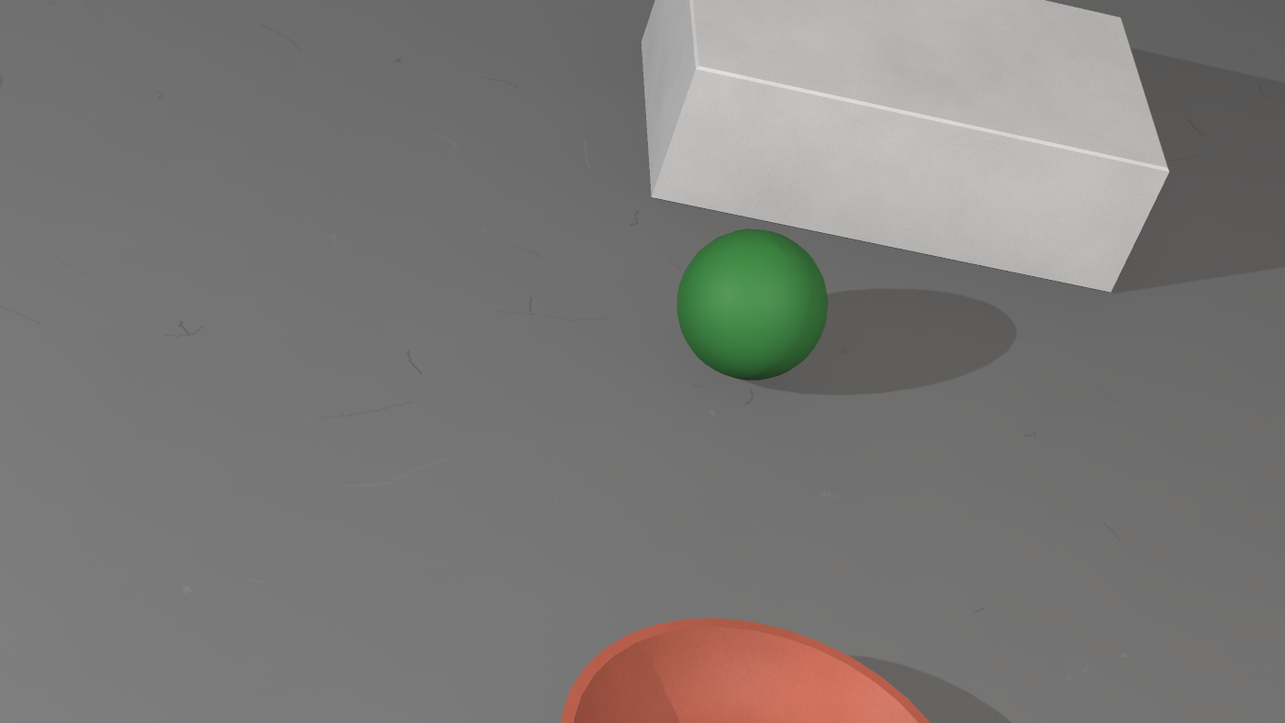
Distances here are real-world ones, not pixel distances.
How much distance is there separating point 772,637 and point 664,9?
27.2 cm

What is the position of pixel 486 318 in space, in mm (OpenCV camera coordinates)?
(-44, -12, 784)

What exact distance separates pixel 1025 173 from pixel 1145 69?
6.69 inches

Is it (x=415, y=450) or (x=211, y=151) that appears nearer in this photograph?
(x=415, y=450)

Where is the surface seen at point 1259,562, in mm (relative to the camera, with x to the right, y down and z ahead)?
(177, 58, 796)

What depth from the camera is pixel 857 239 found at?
86.4 centimetres

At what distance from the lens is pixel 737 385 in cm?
79.2

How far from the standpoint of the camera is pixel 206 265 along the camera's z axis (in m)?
0.768

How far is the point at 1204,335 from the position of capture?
0.879 meters

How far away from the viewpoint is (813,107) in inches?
32.77

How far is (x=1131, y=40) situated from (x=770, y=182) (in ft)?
0.738

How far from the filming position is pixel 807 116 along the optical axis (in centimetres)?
83.4

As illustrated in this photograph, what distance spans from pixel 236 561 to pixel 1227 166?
42.9cm

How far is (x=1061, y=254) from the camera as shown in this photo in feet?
2.857

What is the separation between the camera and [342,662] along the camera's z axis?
26.24 inches

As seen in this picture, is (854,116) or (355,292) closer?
(355,292)

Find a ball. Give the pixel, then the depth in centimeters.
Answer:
(752, 305), 76.6 centimeters

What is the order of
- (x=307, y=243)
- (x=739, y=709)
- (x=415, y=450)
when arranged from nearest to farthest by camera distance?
1. (x=739, y=709)
2. (x=415, y=450)
3. (x=307, y=243)
